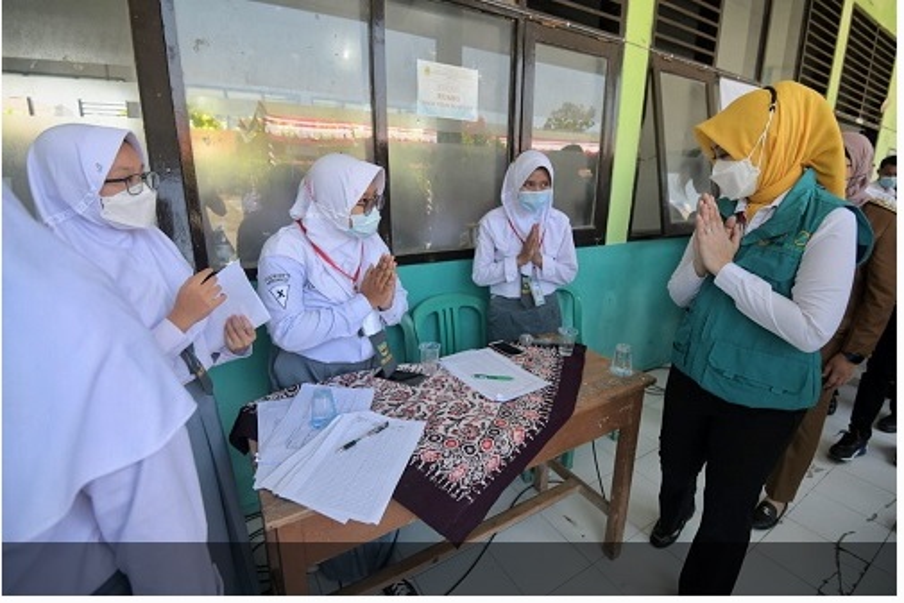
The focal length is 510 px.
* **the eyeglasses @ (x=136, y=181) depth value:** 1049 mm
